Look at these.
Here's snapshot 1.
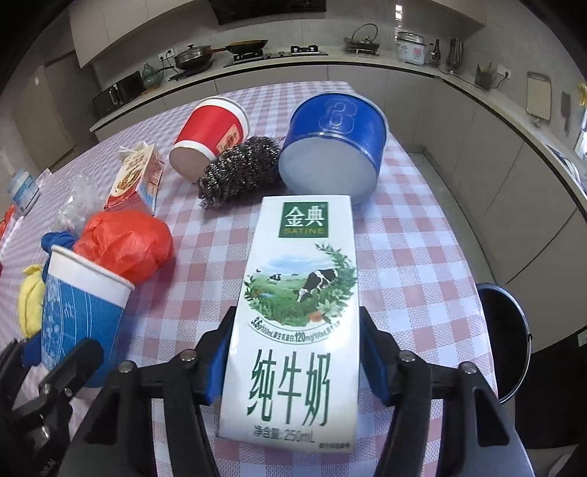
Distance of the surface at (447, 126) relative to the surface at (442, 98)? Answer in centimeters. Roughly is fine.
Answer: Approximately 22 centimeters
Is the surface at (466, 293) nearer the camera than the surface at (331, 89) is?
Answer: Yes
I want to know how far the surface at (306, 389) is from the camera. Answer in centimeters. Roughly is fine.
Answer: Approximately 7 centimeters
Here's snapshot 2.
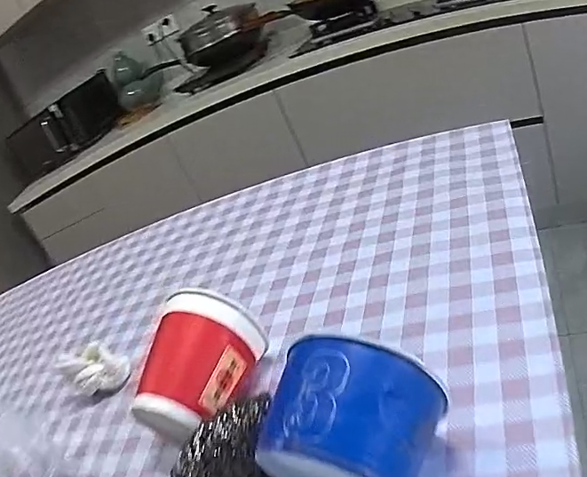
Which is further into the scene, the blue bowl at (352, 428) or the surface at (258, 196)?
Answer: The surface at (258, 196)
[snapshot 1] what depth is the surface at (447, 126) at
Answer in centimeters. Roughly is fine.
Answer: Approximately 115 centimeters
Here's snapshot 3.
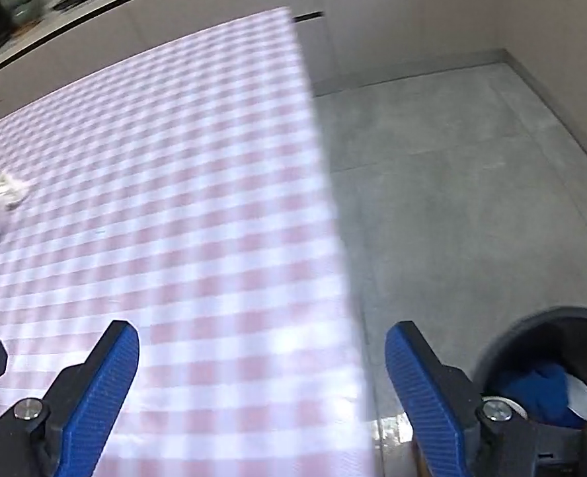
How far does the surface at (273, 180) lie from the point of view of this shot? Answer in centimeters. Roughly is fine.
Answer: Approximately 29 centimeters
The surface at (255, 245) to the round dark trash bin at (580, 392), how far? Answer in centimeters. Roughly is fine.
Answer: Approximately 44 centimeters
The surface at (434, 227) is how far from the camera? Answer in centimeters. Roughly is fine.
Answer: Approximately 126 centimeters
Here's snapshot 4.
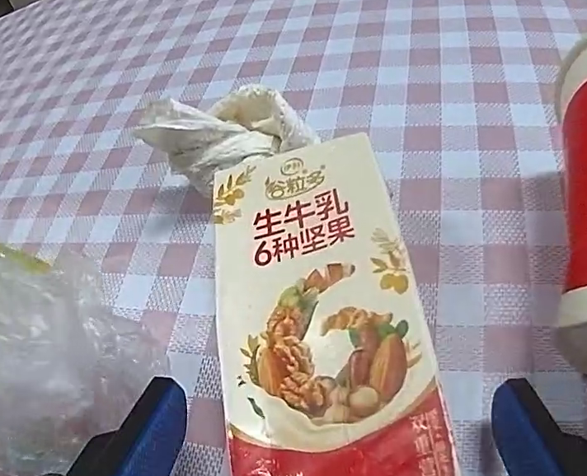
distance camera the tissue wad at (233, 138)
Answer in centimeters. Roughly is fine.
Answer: Approximately 18 centimeters
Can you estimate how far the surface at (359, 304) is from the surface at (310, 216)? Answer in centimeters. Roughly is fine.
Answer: Approximately 3 centimeters
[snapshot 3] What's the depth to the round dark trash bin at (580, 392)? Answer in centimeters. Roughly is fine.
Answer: Approximately 38 centimeters
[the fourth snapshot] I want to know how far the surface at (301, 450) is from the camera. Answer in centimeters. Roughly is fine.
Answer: Approximately 10 centimeters
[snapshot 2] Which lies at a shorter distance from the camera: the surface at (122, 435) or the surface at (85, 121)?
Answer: The surface at (122, 435)
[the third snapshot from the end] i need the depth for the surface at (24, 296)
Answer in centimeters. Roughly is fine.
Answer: Approximately 77 centimeters
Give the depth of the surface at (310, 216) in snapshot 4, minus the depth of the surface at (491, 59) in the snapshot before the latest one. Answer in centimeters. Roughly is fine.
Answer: -155 centimeters
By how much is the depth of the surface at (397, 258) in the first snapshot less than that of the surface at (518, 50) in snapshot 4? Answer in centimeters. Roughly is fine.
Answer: 7 centimeters
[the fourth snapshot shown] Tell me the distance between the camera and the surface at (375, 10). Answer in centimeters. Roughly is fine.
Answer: Approximately 26 centimeters
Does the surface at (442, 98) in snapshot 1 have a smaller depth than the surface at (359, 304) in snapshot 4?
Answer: No
